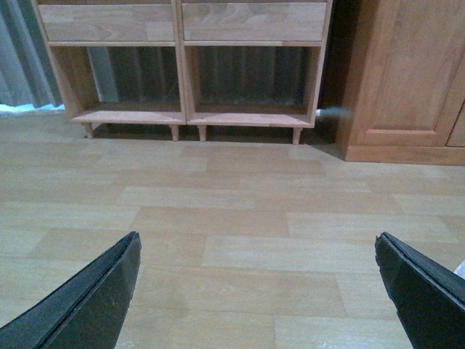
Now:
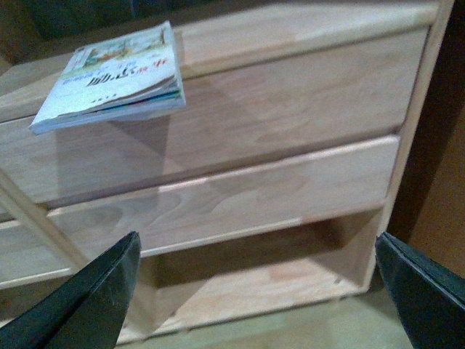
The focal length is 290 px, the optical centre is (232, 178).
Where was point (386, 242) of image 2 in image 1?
on the gripper
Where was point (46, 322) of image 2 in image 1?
on the gripper
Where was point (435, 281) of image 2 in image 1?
on the gripper
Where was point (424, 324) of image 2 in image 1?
on the gripper
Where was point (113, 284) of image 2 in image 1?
on the gripper
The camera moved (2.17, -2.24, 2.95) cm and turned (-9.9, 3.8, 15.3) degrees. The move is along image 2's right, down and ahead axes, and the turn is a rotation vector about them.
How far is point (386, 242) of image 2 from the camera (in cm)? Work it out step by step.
Same point in image 1: it moves with the camera, so can't triangulate
Estimated depth ~ 9.6 cm
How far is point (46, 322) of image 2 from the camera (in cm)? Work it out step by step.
Same point in image 1: it moves with the camera, so can't triangulate
Estimated depth ~ 6.1 cm
